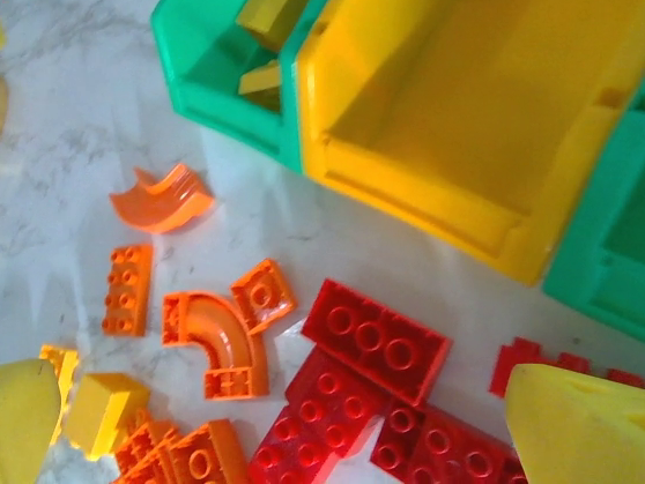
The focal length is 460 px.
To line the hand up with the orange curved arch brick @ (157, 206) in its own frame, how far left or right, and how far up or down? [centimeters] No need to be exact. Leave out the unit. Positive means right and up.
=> (-9, -6)
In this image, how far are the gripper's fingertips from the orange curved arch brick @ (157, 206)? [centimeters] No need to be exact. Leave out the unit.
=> 24
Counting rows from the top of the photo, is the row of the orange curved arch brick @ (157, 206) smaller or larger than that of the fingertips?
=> smaller
